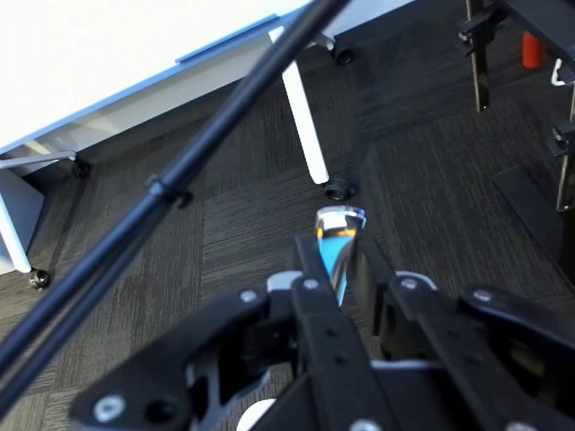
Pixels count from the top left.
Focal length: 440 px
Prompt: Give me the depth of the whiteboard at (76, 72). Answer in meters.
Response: approx. 1.262 meters

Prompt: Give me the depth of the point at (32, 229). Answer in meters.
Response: approx. 1.906 meters

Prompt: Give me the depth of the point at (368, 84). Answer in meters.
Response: approx. 1.536 meters

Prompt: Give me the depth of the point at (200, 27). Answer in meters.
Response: approx. 1.196 meters

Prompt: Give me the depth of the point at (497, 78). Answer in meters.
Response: approx. 1.339 meters

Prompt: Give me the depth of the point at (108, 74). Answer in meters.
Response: approx. 1.282 meters

